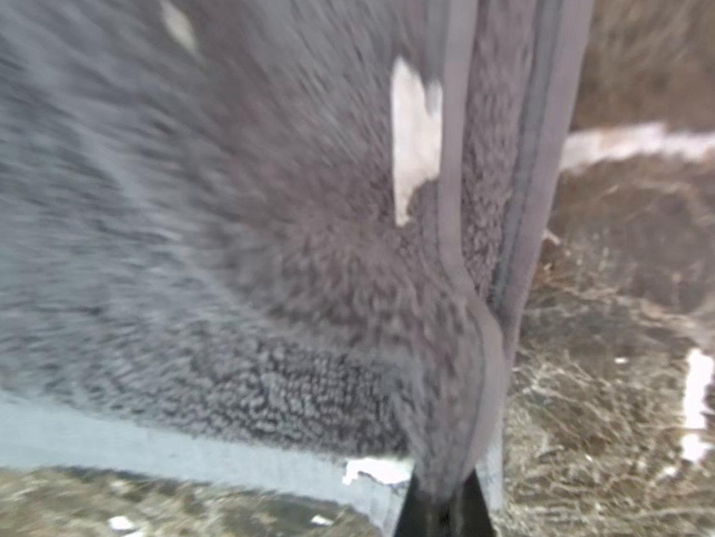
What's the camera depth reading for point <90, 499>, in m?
0.177
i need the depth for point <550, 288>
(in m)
0.098
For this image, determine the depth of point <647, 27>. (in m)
0.069
